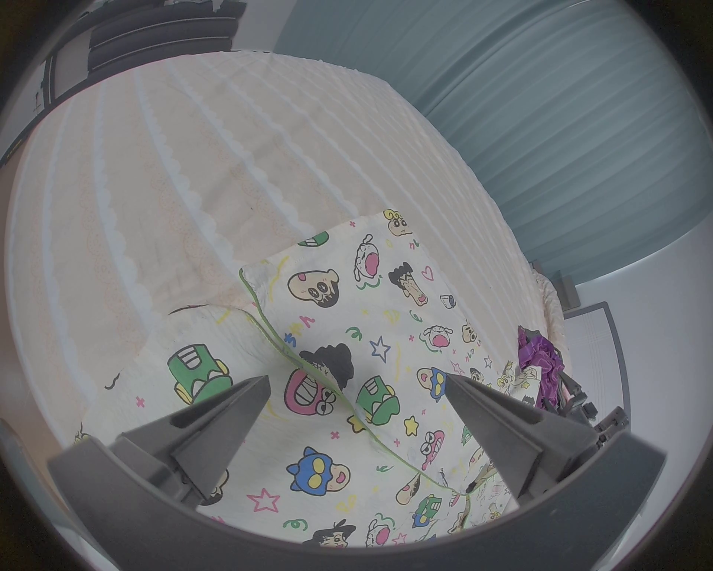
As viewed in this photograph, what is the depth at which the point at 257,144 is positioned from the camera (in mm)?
195

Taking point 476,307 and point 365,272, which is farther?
point 476,307

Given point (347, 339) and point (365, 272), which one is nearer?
point (347, 339)

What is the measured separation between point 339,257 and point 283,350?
10.7 cm

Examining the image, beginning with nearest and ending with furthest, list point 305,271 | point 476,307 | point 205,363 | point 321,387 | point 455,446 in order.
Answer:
point 205,363 → point 321,387 → point 305,271 → point 455,446 → point 476,307

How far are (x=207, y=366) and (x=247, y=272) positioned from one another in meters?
0.08

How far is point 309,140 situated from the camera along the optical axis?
0.25 m

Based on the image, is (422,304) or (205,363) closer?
(205,363)

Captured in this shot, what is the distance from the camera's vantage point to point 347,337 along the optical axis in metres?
0.18

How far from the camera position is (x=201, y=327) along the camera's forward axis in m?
0.11

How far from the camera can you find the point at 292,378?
138 millimetres

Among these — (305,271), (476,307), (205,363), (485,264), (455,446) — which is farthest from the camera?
(485,264)

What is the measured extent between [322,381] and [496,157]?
5.000 ft

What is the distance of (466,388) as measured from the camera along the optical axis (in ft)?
0.24

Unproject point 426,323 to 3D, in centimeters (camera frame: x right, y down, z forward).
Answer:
(9.0, 4.9, 23.8)

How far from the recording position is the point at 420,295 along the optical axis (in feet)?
0.82

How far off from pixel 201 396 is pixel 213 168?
211mm

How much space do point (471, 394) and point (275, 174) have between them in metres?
0.26

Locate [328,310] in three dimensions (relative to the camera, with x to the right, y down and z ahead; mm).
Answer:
(-25, 23, 178)

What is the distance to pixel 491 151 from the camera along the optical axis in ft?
3.04

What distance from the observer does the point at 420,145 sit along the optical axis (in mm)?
513

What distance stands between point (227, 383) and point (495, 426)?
6.03 inches

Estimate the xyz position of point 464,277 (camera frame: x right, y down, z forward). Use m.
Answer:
(0.212, -0.017, 0.349)
